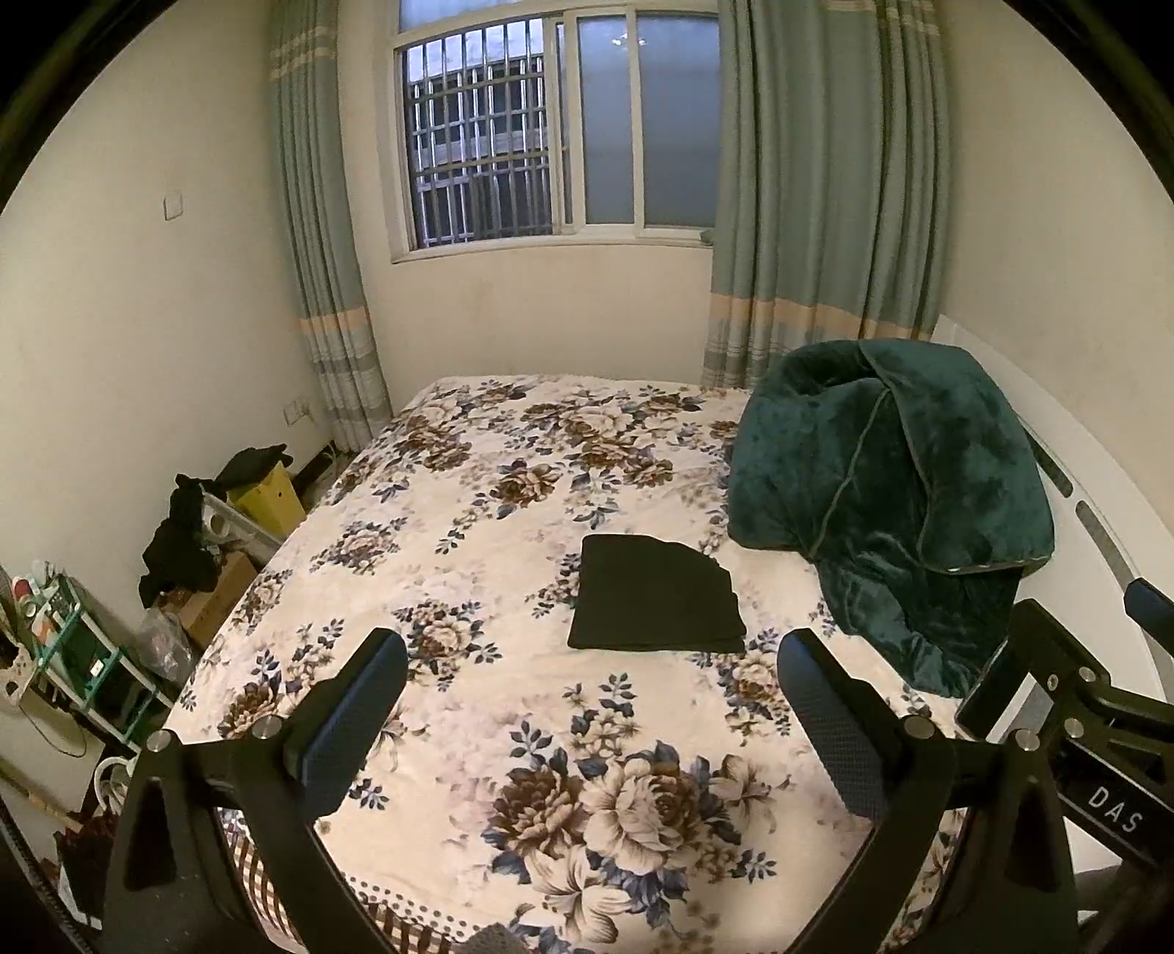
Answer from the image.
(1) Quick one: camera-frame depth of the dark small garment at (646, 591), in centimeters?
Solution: The camera is 81.4 centimeters from the dark small garment at (646, 591).
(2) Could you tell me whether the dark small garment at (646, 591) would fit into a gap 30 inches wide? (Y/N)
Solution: Y
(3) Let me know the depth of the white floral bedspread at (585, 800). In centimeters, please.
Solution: Close to 52.0 centimeters.
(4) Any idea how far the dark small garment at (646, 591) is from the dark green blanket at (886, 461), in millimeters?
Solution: About 558 millimeters apart.
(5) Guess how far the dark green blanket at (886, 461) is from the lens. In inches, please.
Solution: Its depth is about 30.1 inches.
